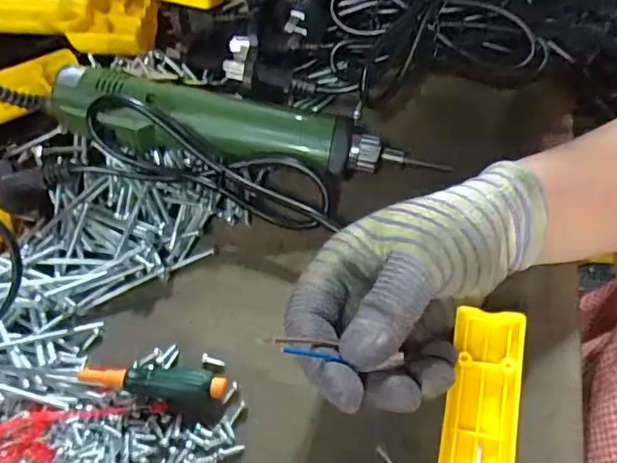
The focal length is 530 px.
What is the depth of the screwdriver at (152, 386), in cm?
28.0
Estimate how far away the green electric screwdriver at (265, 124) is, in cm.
33.3
